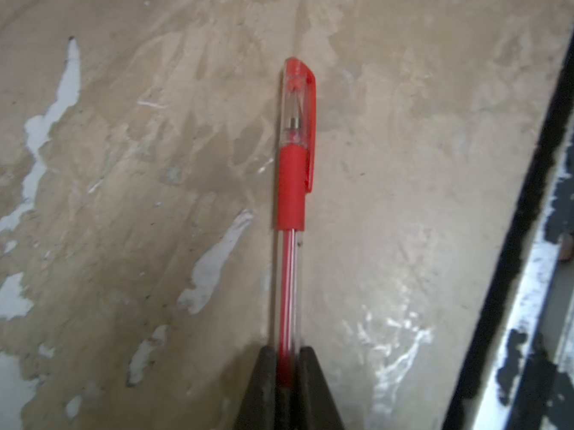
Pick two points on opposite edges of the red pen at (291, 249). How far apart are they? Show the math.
Actual span ≈ 11.3 cm
Edge pixels: (284, 390), (301, 61)
Apparent span = √((301 − 284)² + (390 − 61)²) = 329 px
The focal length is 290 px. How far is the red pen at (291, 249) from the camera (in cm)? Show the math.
Depth = focal length × actual span / apparent span = 290 × 11.3 / 329 = 10.0 cm
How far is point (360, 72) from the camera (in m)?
0.123
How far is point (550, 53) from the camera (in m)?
0.122
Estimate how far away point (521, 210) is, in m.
0.108
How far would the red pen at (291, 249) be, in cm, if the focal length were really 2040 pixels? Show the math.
Depth = focal length × actual span / apparent span = 2040 × 11.3 / 329 = 70.1 cm
